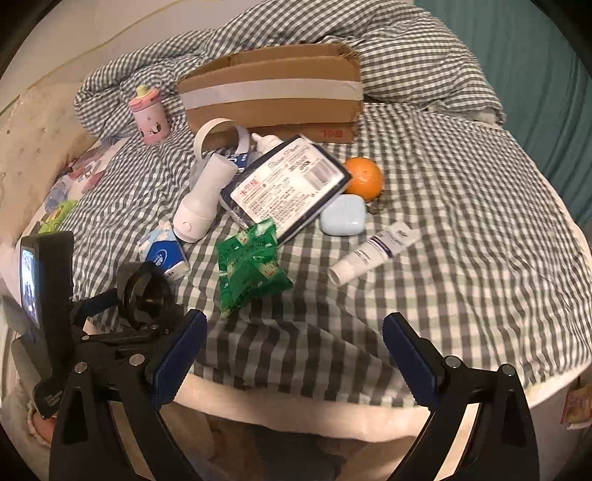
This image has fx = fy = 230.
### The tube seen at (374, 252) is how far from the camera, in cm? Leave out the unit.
20.5

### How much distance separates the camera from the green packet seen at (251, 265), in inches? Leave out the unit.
6.9

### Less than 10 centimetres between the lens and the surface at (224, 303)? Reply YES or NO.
NO

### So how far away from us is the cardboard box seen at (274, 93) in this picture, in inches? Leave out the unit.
10.2

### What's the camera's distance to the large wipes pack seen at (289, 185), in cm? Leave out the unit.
21.6

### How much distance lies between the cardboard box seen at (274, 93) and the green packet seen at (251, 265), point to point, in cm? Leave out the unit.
23.9

